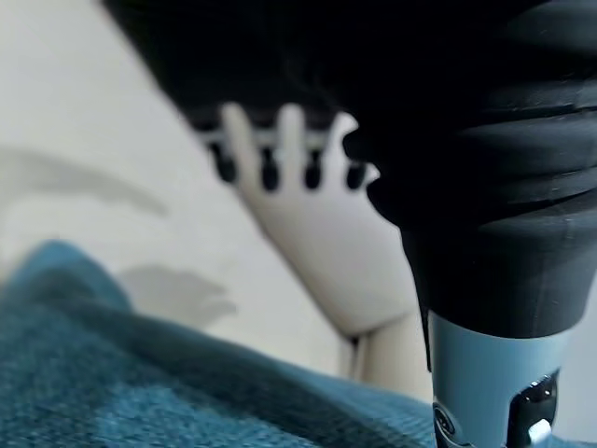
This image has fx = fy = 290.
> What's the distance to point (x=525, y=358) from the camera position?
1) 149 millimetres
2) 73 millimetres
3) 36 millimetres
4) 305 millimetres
2) 73 millimetres
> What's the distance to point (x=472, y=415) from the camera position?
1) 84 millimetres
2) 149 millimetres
1) 84 millimetres
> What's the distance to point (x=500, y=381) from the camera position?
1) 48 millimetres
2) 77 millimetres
2) 77 millimetres
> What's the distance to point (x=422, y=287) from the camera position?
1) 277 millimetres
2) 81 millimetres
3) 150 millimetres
2) 81 millimetres
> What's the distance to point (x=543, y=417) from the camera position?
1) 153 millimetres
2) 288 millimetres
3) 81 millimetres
3) 81 millimetres
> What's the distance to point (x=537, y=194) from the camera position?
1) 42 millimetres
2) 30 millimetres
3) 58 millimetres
3) 58 millimetres
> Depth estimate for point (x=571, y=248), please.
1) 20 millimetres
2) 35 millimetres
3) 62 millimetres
3) 62 millimetres
